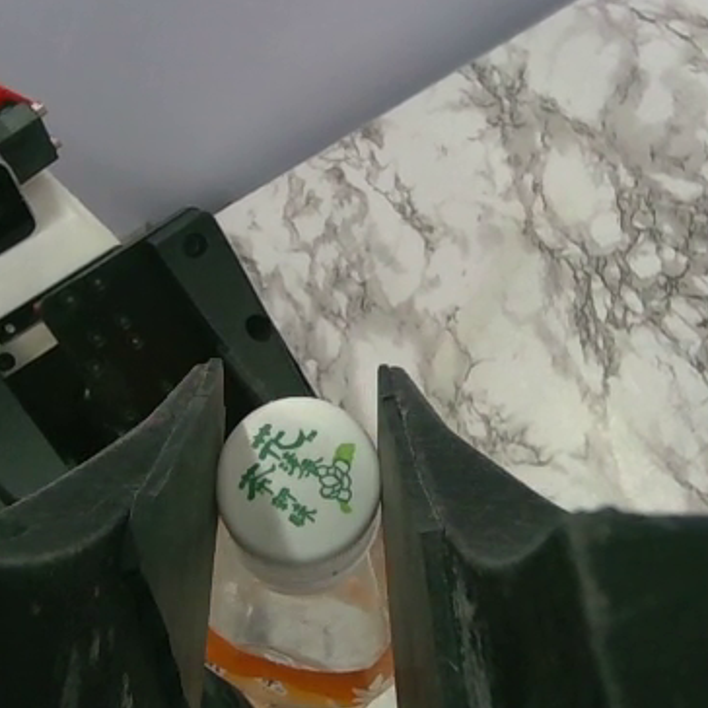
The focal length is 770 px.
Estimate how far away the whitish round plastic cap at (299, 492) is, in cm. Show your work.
Physical size ~ 3.1 cm
Endpoints: (299, 397), (299, 584)
Size in pixels = 584 - 397 = 187 px
Depth = focal length * physical size / size in pixels = 770 * 3.1 / 187 = 12.8 cm
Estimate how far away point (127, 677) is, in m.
0.069
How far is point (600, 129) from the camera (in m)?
0.647
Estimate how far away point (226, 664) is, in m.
0.168
